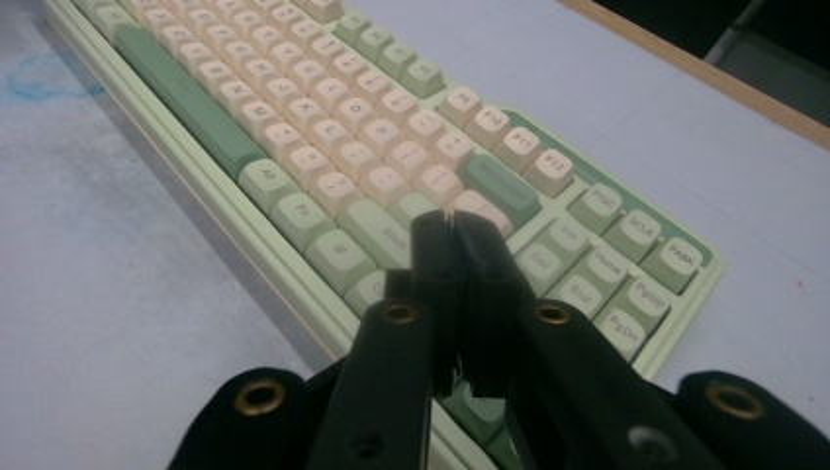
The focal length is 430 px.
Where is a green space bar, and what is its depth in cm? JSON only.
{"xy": [233, 151], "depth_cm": 17.8}
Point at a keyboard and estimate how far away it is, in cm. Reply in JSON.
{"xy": [316, 130], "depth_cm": 19.3}
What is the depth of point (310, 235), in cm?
16.2
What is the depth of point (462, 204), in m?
0.18
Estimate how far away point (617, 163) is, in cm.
26.8
